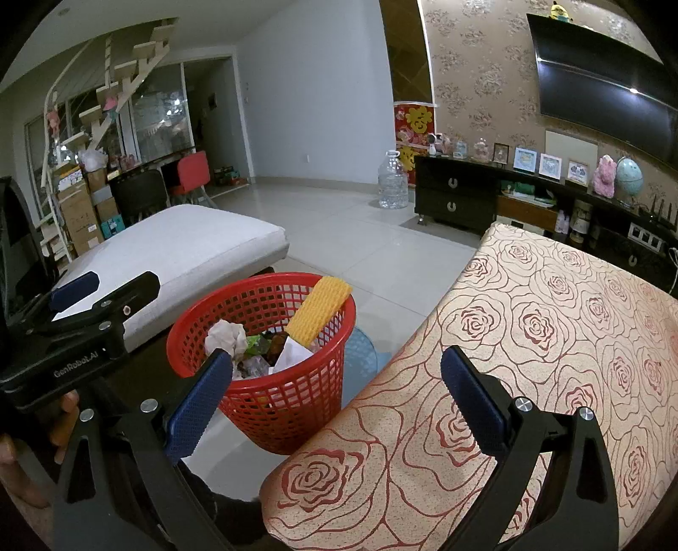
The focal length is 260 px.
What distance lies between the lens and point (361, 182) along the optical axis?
7.572 feet

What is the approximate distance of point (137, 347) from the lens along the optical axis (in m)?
0.424

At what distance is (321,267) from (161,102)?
10.519 feet

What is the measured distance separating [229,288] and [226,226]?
13.79 inches

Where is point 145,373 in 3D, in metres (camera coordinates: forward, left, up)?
(0.435, 0.423, -0.207)

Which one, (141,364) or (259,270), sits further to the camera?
(259,270)

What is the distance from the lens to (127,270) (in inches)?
19.39

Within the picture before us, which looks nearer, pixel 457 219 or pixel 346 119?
pixel 457 219

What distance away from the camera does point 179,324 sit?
0.265 m

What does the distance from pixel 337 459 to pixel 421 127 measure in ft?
6.509

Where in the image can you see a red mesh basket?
(293, 407)

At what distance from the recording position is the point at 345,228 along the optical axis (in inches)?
64.87

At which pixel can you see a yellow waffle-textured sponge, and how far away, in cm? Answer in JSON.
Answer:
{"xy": [318, 309], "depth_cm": 26.6}

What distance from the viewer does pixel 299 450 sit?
20.2 cm

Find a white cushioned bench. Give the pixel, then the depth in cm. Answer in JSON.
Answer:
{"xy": [178, 246], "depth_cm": 56.7}

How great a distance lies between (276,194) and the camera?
264.2 centimetres

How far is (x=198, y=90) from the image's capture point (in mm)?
3356

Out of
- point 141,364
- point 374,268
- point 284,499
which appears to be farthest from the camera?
point 374,268

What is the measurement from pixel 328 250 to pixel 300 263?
18.0 cm

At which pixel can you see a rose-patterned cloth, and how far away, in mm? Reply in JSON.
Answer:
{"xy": [551, 339], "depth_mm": 259}

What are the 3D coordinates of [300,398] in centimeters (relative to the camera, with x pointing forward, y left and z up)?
(22.0, 3.3, -10.8)
